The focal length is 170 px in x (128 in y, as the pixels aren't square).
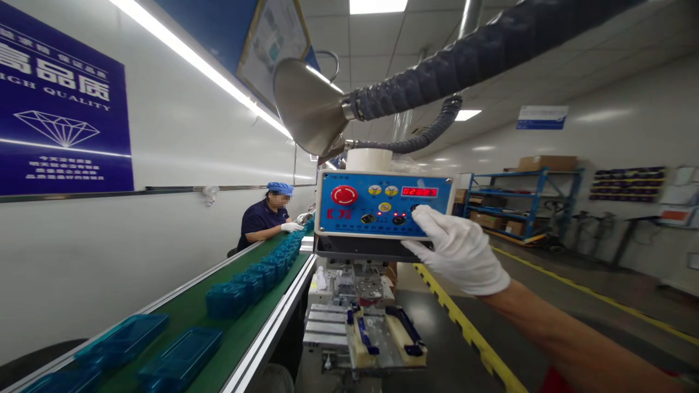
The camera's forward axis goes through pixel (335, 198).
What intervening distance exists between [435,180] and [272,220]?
1.369 m

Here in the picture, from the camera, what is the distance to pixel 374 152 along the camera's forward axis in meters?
0.320

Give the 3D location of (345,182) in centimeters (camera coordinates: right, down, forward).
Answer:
(1.6, -3.2, 26.4)

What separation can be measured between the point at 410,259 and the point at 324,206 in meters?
0.198

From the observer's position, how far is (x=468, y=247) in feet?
0.694

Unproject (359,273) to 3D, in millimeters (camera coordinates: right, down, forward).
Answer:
(62, 254, 427)

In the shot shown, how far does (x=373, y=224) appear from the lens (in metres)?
0.277

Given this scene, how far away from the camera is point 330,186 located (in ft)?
0.873

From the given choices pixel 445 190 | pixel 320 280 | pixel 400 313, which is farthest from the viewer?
pixel 320 280

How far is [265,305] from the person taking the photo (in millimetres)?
591

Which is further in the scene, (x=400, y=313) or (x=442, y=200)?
(x=400, y=313)

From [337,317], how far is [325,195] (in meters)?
0.495

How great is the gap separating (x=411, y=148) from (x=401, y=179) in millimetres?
1058

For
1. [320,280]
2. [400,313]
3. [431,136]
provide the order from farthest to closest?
[431,136], [320,280], [400,313]

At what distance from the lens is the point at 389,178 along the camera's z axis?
0.261 meters

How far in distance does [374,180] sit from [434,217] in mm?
109

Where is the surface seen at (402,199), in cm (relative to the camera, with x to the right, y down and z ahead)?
(10.7, 0.5, 26.8)

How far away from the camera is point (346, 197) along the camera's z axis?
0.243 metres

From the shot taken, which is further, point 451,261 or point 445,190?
point 445,190

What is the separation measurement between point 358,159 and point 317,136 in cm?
43.7

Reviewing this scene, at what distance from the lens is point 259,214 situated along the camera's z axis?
135.3 centimetres

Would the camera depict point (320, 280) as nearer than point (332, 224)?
No

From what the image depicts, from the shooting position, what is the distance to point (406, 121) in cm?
254.0
